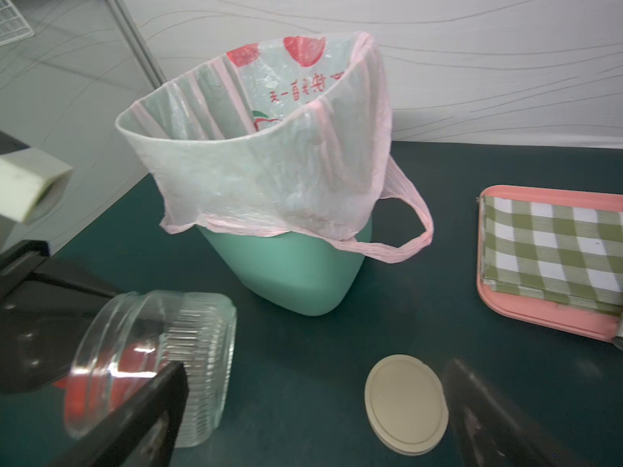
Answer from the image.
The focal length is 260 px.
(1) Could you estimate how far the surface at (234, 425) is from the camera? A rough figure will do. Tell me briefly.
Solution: Measured from the camera, the surface at (234, 425) is 0.30 m away.
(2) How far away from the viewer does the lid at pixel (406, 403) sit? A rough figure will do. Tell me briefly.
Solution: The lid at pixel (406, 403) sits 0.27 m from the camera.
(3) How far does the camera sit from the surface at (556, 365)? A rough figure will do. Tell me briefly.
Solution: The range from the camera to the surface at (556, 365) is 0.27 m.
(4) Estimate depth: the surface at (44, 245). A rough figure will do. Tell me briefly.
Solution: From the lens, the surface at (44, 245) is about 0.18 m away.
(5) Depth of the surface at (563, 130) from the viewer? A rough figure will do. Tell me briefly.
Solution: The range from the camera to the surface at (563, 130) is 0.48 m.
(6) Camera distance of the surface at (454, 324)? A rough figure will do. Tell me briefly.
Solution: From where the picture was taken, the surface at (454, 324) is about 0.32 m away.
